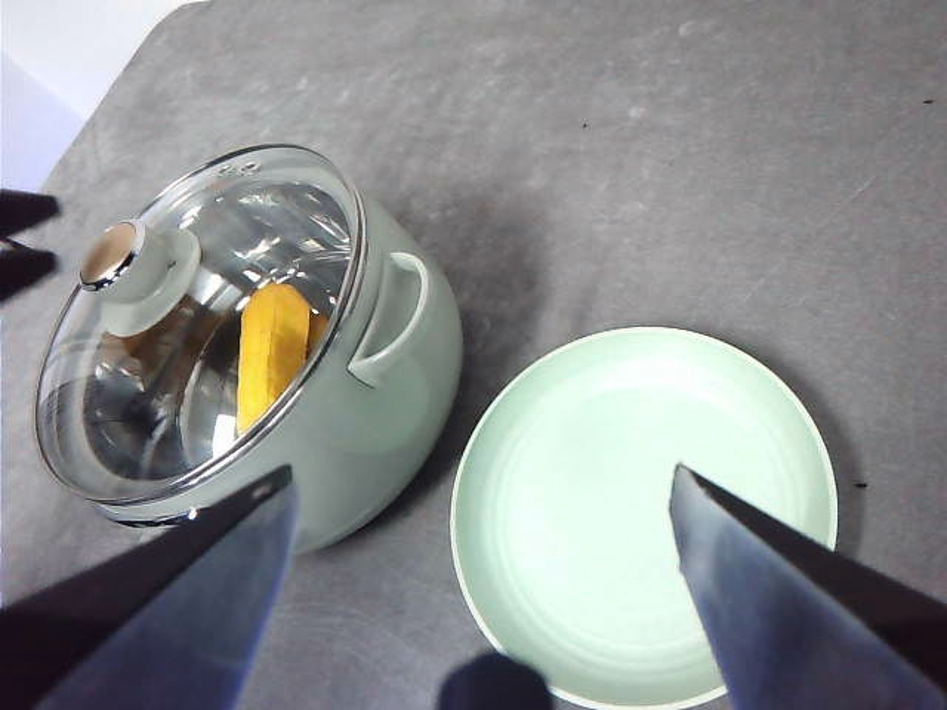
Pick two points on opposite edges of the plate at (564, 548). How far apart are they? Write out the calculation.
Real size ≈ 19.4 cm
Opposite edges: (524, 661), (749, 356)
Apparent size = √((749 − 524)² + (661 − 356)²) = 379 px
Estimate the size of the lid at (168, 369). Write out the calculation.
Real size ≈ 23.6 cm
Opposite edges: (96, 500), (291, 147)
Apparent size = √((291 − 96)² + (500 − 147)²) = 403 px
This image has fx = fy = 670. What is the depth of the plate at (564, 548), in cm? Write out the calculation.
Depth = focal length × real size ÷ apparent size = 670 × 19.4 ÷ 379 = 34.3 cm
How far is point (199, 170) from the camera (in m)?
0.455
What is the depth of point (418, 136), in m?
0.606
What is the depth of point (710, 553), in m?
0.112
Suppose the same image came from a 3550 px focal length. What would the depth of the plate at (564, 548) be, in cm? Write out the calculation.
Depth = focal length × real size ÷ apparent size = 3550 × 19.4 ÷ 379 = 181.7 cm
